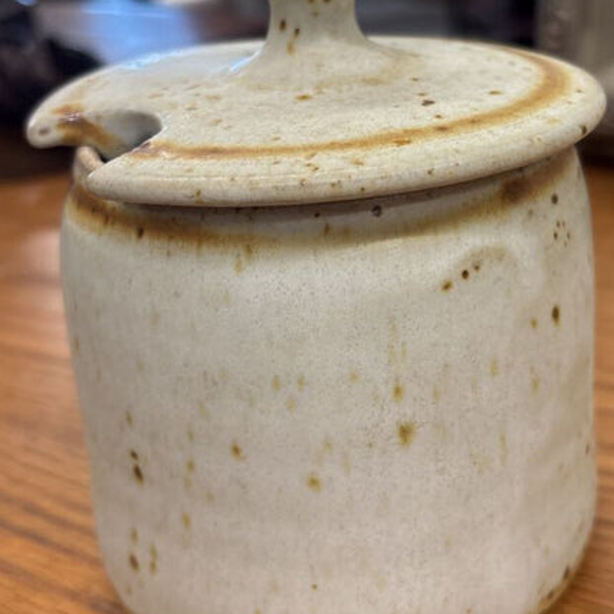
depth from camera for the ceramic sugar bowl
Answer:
247mm.
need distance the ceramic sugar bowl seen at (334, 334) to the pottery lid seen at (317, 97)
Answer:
41mm.
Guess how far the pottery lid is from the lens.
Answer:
263mm.
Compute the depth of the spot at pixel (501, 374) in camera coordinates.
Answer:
259mm.
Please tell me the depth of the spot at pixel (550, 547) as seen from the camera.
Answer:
277mm.
